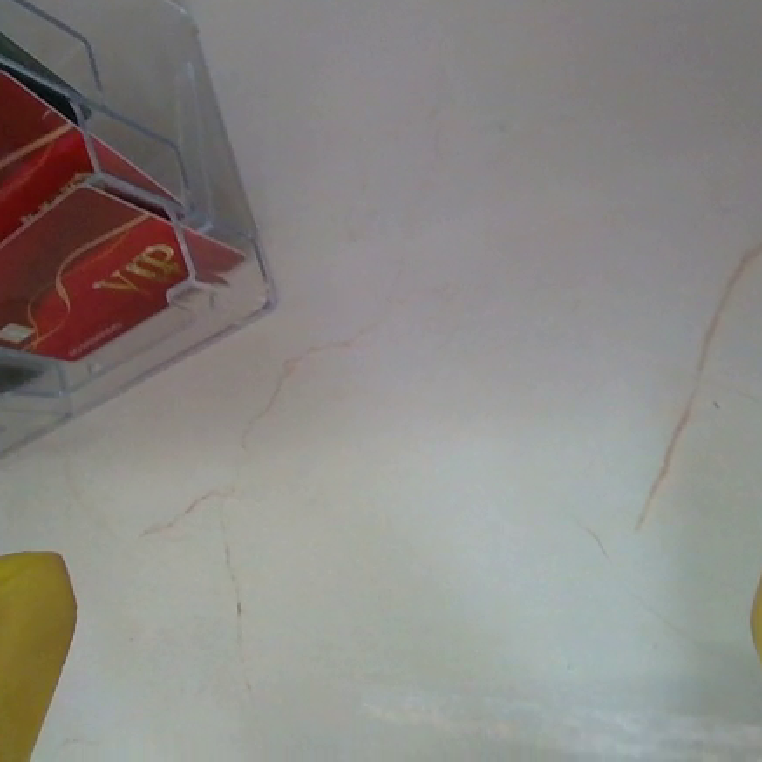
the red VIP card located at (2,152) left/right of gripper: left
Image up/down needed from the tool axis for the red VIP card located at (2,152): up
remaining stroke from the jaw tips to the red VIP card located at (2,152): 0.101 m
